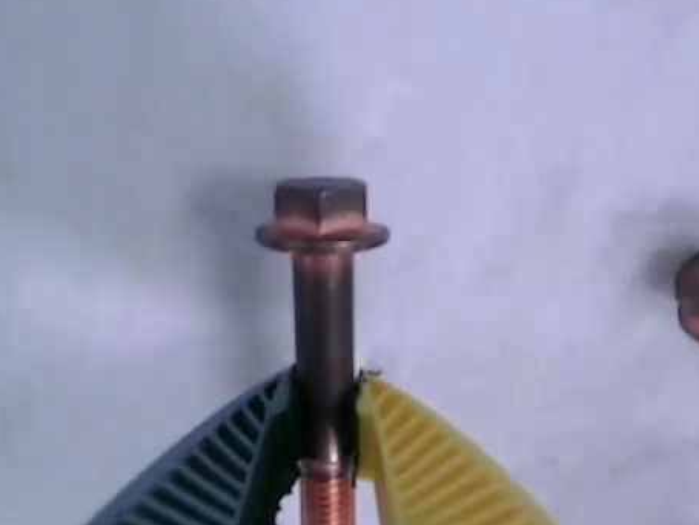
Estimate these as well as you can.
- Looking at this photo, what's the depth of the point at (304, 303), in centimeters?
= 10.9
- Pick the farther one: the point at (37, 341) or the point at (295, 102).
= point at (37, 341)
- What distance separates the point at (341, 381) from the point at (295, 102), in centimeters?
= 4.6
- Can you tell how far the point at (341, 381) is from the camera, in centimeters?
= 11.4
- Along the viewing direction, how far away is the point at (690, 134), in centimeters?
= 11.4
